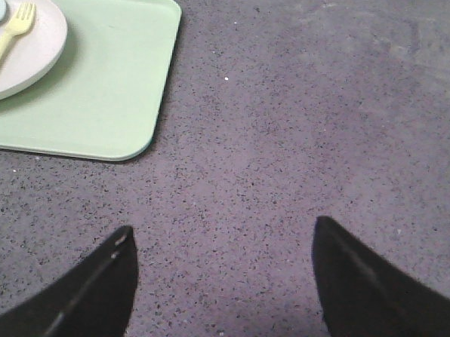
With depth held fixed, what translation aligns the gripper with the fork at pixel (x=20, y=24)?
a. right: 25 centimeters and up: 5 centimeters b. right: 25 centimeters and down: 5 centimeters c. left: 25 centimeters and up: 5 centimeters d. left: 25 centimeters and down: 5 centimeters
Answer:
c. left: 25 centimeters and up: 5 centimeters
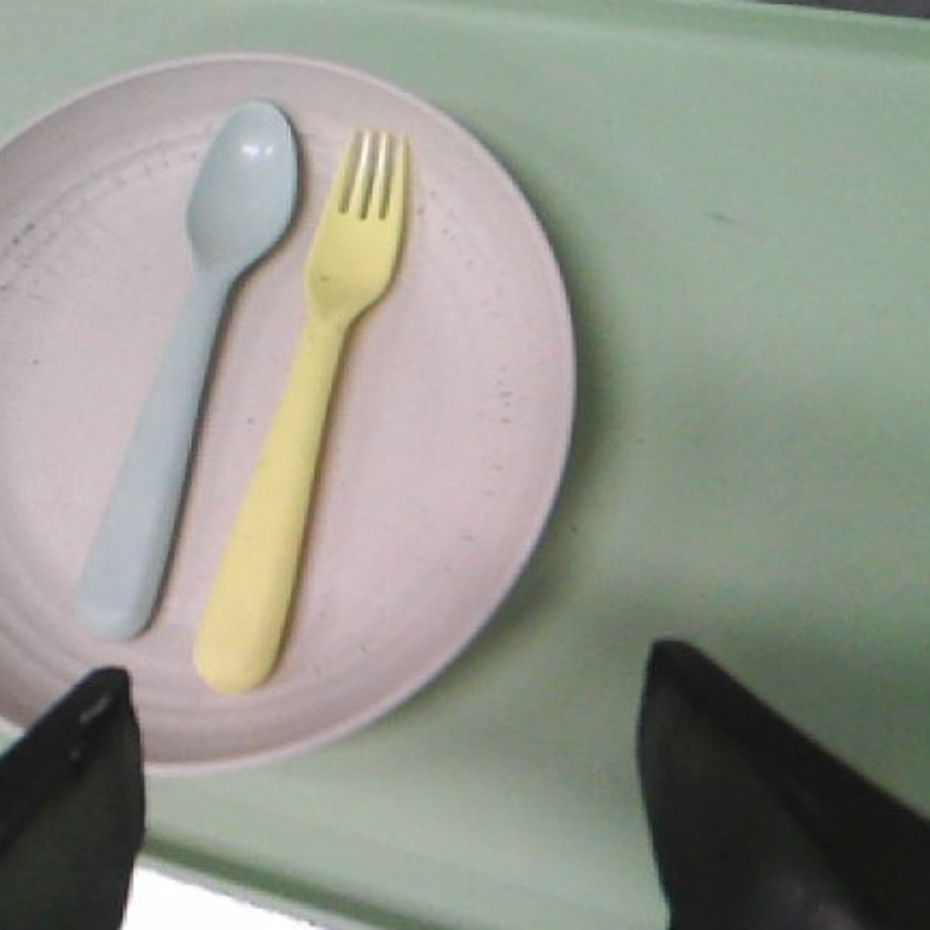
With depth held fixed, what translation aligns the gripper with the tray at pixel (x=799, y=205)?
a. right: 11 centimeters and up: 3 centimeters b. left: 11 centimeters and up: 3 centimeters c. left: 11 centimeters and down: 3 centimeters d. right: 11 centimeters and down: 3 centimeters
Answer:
a. right: 11 centimeters and up: 3 centimeters
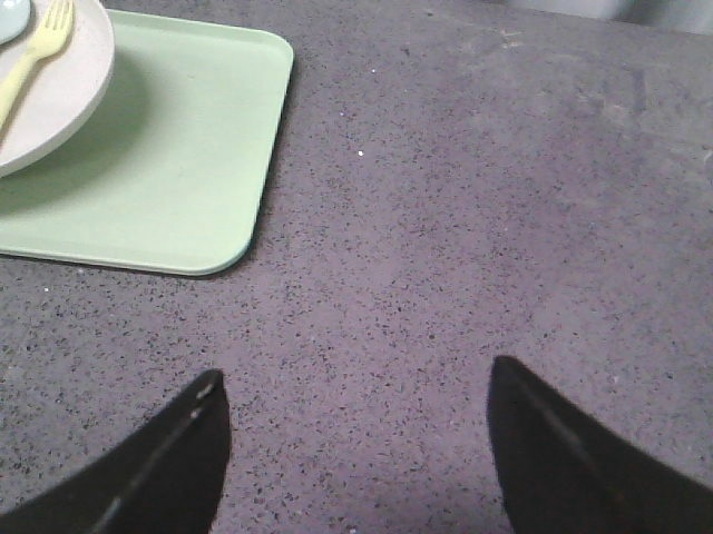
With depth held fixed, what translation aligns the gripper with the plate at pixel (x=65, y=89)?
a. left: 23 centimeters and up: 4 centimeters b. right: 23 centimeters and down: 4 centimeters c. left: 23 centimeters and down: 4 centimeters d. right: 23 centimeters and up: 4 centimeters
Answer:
a. left: 23 centimeters and up: 4 centimeters
